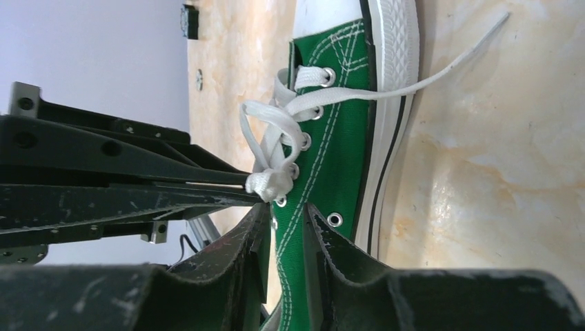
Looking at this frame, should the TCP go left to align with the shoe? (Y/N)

N

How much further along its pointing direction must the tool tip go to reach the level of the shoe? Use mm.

around 23mm

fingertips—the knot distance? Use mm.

around 15mm

